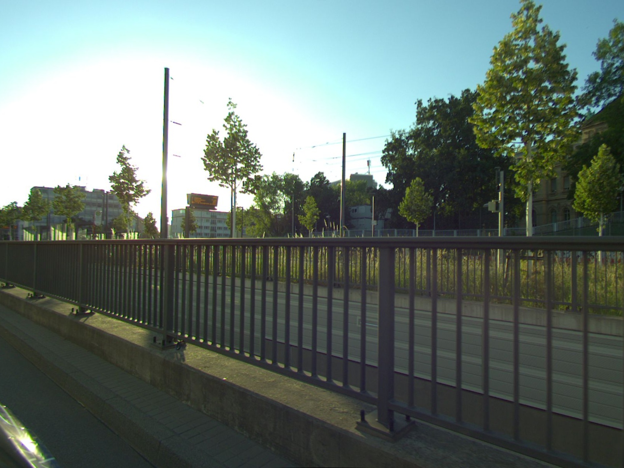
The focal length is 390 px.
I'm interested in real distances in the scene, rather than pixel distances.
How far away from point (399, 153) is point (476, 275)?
44356 millimetres

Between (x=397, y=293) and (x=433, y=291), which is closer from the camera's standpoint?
(x=433, y=291)

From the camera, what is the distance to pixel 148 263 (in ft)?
13.1

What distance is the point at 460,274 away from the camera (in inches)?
359

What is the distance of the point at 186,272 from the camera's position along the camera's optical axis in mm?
14692

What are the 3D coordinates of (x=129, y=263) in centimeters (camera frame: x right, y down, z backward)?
(-194, 30, -421)

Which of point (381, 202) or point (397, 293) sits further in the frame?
point (381, 202)

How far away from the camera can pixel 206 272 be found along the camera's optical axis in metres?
13.4

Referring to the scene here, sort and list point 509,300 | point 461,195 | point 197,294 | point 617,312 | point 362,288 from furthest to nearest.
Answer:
point 461,195 > point 197,294 > point 362,288 > point 509,300 > point 617,312

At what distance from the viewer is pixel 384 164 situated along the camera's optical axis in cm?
5046

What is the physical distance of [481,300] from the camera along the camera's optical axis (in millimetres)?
7605

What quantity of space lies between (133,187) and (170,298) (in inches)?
405

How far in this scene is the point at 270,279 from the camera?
10.8 meters

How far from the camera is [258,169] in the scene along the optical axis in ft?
49.2

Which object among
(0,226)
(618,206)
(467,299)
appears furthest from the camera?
(0,226)

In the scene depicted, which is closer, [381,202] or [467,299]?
[467,299]

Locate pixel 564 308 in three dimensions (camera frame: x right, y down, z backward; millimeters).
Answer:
(4406, 1268, -6657)

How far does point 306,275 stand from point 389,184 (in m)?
42.5

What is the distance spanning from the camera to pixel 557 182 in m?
68.0

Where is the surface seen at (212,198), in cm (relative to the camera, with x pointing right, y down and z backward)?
(-533, -184, -2109)

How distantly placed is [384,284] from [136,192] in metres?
17.3

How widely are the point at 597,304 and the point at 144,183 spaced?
2127 centimetres

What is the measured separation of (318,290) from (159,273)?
811cm
